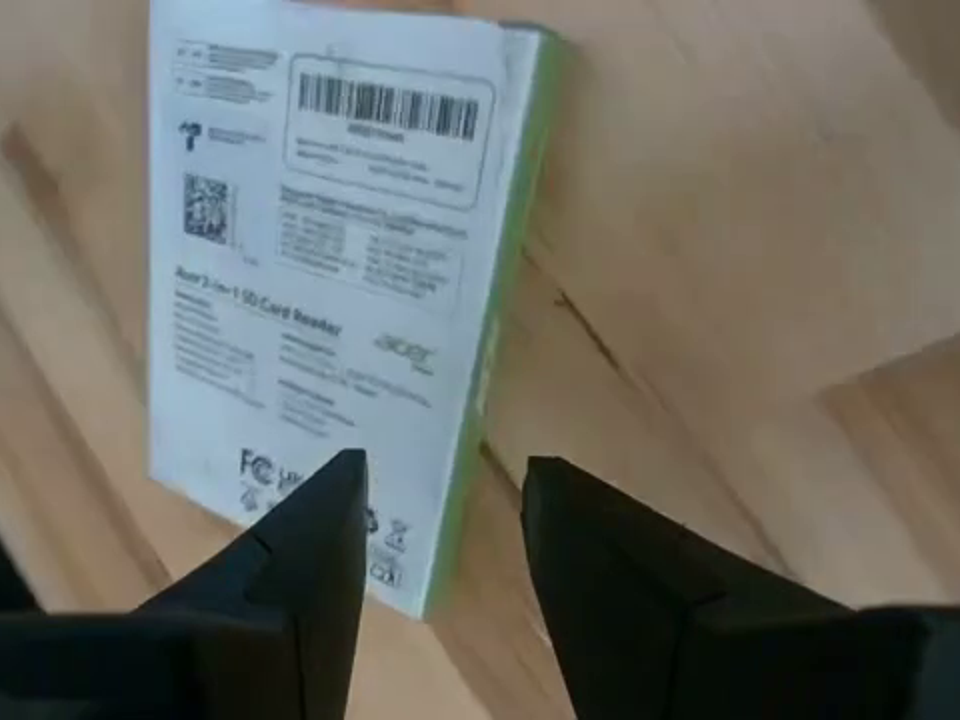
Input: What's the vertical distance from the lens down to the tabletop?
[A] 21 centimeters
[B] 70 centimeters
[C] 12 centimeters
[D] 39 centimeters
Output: C
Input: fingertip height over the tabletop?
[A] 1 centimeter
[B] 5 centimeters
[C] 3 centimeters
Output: C
